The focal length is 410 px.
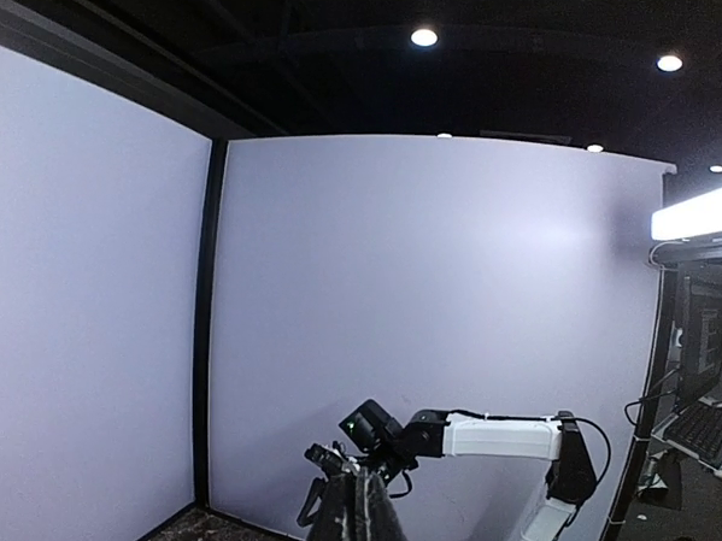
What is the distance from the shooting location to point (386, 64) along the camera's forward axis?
9.713 feet

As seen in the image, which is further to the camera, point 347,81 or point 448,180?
point 347,81

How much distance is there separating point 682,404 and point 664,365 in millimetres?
94

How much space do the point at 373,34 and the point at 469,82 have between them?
104.9cm

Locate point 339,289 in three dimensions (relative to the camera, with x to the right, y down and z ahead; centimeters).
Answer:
(-4.6, 4.0, 86.9)

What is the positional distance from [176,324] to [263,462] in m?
0.394

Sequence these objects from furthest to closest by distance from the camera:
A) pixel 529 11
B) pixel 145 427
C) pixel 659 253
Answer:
pixel 529 11
pixel 145 427
pixel 659 253

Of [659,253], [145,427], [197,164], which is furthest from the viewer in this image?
[197,164]

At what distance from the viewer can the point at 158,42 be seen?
2.223m

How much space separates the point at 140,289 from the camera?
2.494ft

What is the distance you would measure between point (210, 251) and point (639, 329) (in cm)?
96.7

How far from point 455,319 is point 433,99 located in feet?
9.853

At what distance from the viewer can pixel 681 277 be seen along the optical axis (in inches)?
25.38

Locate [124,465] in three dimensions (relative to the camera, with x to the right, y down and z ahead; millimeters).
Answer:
(-494, 412, 704)

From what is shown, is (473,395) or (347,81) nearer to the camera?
(473,395)

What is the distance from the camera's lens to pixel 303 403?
2.923ft

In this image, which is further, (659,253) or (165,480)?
(165,480)

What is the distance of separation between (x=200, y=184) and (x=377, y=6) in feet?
6.790

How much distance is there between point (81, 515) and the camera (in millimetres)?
571

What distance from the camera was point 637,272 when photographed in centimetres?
69.8

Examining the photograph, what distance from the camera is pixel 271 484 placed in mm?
914

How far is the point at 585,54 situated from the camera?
2084 mm

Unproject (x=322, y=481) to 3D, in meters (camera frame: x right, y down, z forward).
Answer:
(-0.057, 0.321, 0.573)
